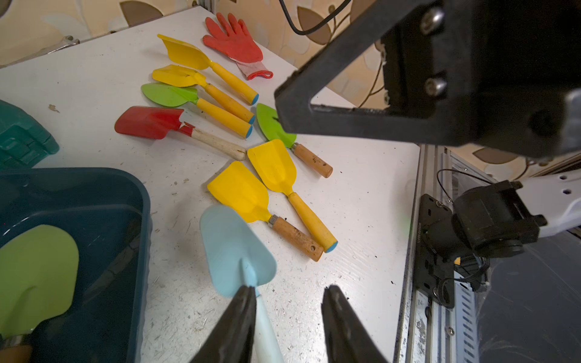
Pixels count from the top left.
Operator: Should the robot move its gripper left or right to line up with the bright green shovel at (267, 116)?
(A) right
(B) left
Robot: B
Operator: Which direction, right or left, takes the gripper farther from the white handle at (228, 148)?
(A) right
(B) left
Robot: A
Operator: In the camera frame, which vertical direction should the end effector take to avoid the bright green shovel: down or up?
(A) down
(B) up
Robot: A
